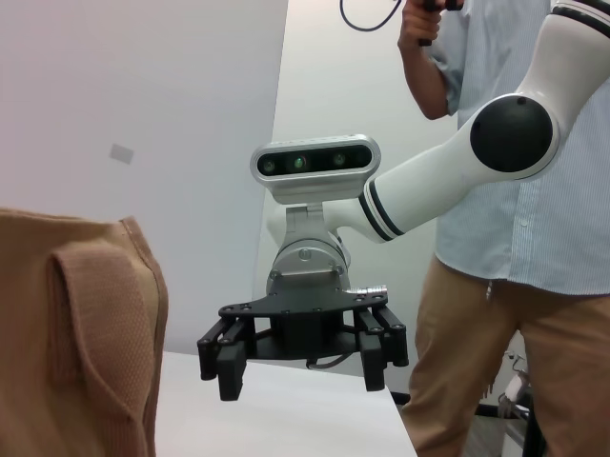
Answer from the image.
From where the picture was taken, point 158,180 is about 83.0 centimetres away.
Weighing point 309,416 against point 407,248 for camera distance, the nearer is point 309,416.
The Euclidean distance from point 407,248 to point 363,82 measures 53.2 centimetres.
